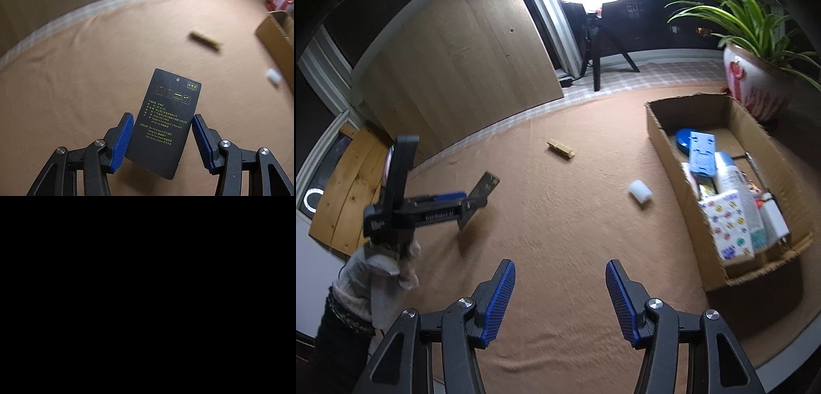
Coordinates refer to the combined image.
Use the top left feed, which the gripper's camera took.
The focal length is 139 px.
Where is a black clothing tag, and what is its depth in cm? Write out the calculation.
Position in the image: (168, 112)
Opposite edges: (137, 115), (188, 132)
Span in the image = sqrt((188 - 137)^2 + (132 - 115)^2) = 54 px
Physical span: about 4.7 cm
Depth = focal length * physical span / span in the image = 139 * 4.7 / 54 = 12.1 cm
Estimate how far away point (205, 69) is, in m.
0.207
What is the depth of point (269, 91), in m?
0.208
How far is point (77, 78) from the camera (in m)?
0.175
